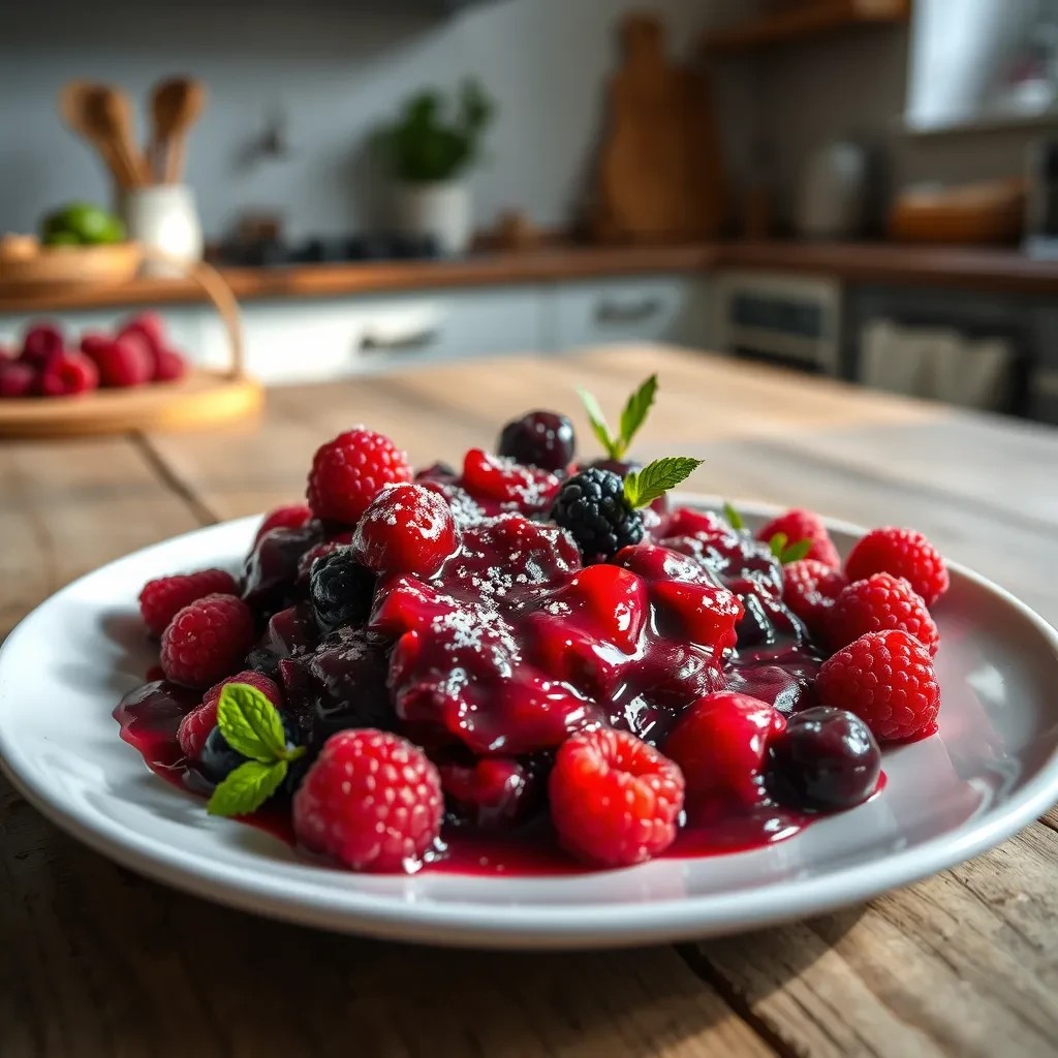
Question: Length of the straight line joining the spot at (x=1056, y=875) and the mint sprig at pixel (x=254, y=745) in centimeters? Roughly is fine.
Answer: 13 centimeters

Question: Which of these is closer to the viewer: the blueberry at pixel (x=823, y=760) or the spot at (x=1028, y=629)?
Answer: the blueberry at pixel (x=823, y=760)

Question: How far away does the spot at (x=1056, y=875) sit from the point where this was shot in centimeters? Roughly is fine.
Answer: 30 centimeters

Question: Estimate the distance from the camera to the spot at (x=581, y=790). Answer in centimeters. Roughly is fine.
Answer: 28 centimeters

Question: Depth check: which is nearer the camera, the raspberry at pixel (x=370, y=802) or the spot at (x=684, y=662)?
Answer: the raspberry at pixel (x=370, y=802)

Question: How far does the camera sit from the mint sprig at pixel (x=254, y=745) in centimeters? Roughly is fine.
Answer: 30 centimeters

